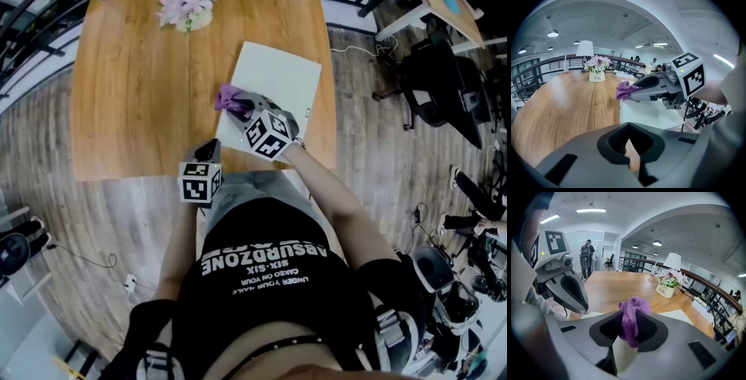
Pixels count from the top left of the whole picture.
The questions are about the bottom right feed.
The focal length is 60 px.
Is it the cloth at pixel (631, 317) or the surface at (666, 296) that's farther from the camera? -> surface at (666, 296)
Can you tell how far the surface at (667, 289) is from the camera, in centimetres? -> 32.0
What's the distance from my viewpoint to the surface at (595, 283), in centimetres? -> 37.6
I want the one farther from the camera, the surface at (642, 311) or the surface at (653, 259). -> surface at (653, 259)
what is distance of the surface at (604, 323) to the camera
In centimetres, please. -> 5.6
